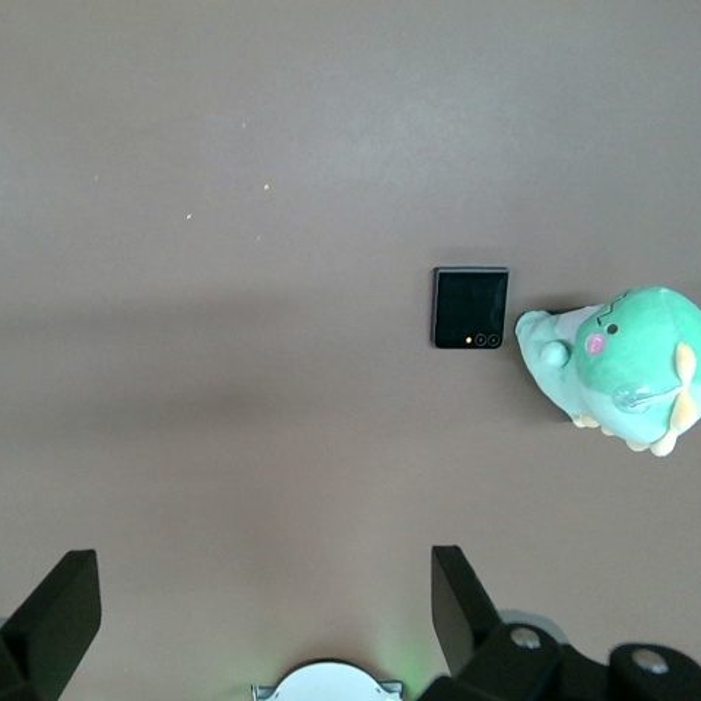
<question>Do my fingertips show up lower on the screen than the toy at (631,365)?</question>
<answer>yes</answer>
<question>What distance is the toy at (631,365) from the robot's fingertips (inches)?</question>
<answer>14.5 in</answer>
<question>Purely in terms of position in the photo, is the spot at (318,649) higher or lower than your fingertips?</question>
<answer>lower</answer>
